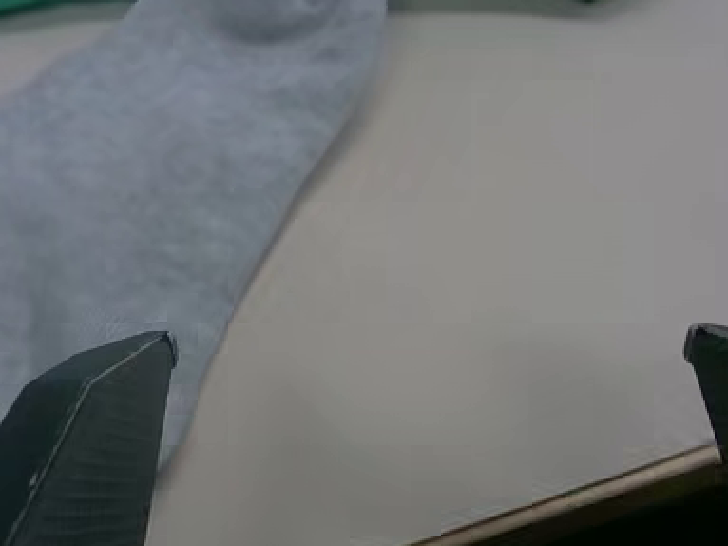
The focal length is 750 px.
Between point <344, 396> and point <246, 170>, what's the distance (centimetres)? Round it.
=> 7 cm
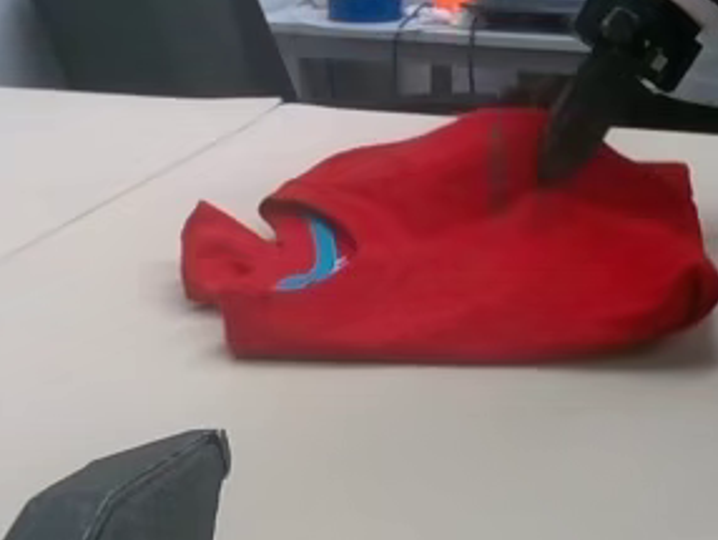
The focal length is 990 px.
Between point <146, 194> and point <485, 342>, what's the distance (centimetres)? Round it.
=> 31 cm
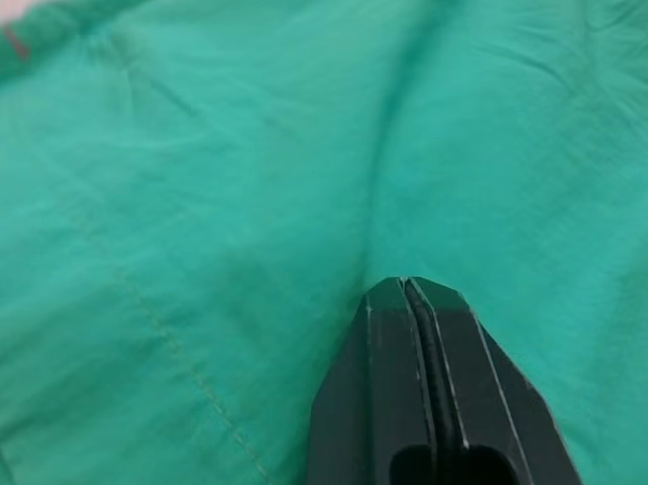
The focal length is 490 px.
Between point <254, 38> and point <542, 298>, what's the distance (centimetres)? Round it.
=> 9 cm
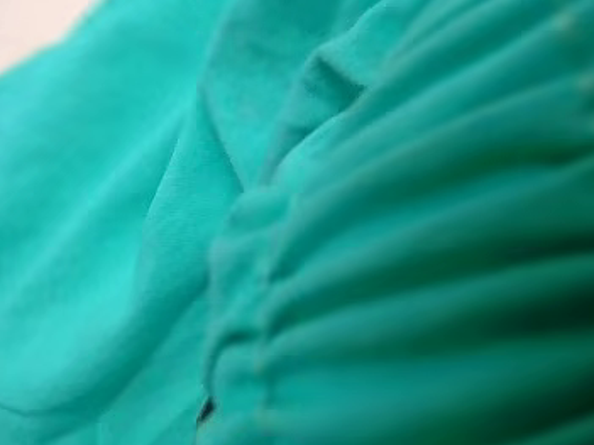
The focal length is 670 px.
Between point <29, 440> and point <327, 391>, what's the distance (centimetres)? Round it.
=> 8 cm
